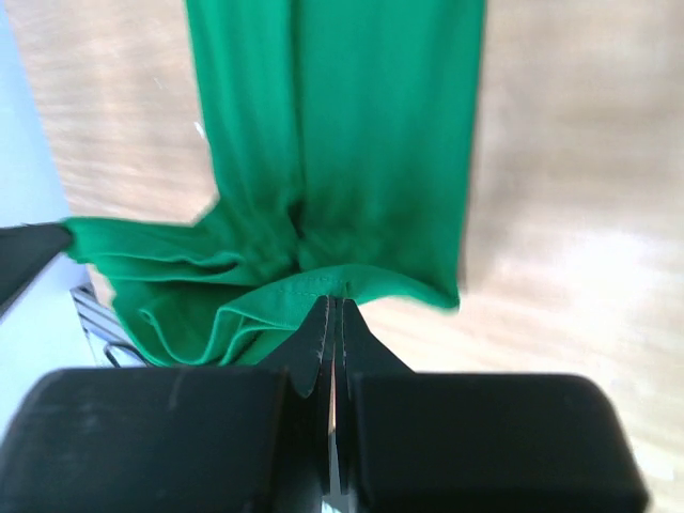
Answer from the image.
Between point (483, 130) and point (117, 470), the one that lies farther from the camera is point (483, 130).
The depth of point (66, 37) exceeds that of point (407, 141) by 18.6 cm.
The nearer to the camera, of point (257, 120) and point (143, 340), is point (143, 340).
